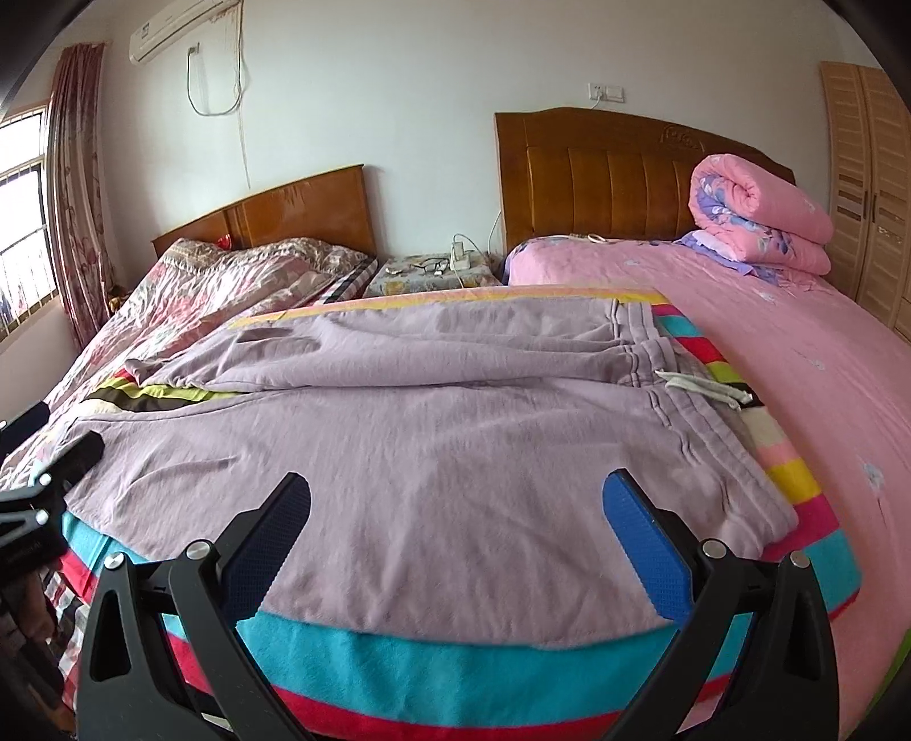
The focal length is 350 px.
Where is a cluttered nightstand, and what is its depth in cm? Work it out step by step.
Position in the image: (415, 273)
Edge pixels: (373, 278), (489, 267)
Apparent size = sqrt((489 - 373)^2 + (278 - 267)^2) = 117 px
True size: about 47.3 cm
Distance from the camera = focal length * true size / apparent size = 350 * 47.3 / 117 = 141.5 cm
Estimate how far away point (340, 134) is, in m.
1.292
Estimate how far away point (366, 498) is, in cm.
24.7
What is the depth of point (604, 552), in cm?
18.8
